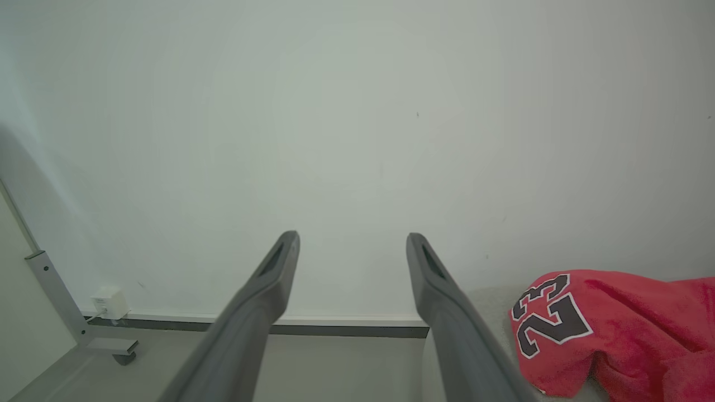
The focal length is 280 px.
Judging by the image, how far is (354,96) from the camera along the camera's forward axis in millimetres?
552

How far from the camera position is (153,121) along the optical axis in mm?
638

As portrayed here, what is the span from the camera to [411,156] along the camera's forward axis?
0.582 m

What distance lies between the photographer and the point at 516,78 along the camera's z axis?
1.624 ft

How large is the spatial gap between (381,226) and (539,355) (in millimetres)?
431

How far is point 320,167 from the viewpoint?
0.622m

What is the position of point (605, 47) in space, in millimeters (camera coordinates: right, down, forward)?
(434, -304, 451)

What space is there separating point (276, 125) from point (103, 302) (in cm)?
84.1

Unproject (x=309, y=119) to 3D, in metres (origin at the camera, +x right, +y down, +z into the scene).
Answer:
(-0.100, -0.220, 0.583)

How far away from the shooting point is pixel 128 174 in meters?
0.707

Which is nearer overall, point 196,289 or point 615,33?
point 615,33

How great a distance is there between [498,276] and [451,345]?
27.02 inches

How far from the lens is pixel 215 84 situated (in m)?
0.583

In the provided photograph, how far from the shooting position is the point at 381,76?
530 millimetres

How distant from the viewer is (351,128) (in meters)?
0.578

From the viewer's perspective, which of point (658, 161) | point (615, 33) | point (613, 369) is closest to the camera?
point (613, 369)

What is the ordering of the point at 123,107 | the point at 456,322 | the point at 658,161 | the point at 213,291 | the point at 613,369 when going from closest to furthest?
1. the point at 456,322
2. the point at 613,369
3. the point at 658,161
4. the point at 123,107
5. the point at 213,291

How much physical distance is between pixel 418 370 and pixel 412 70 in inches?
27.00

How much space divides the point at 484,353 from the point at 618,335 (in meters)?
0.255

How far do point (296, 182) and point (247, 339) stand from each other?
0.602 meters

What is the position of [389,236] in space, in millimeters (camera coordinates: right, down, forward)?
(80, 35, 665)

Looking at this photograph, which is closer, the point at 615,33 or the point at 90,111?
the point at 615,33

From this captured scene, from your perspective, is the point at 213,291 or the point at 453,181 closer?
the point at 453,181
